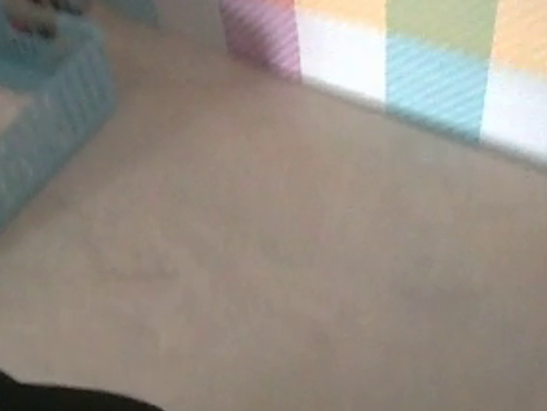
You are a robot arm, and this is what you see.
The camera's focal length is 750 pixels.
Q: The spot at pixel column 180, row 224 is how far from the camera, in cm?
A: Estimated at 62.6 centimeters.
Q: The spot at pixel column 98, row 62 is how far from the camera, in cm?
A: Estimated at 67.7 centimeters.
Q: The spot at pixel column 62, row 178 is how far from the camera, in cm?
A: Estimated at 67.9 centimeters.
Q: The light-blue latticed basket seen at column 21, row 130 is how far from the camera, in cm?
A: Estimated at 62.3 centimeters.
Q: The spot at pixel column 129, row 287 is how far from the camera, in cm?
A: Estimated at 59.1 centimeters.
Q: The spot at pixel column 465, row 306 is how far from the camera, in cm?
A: Estimated at 54.3 centimeters.
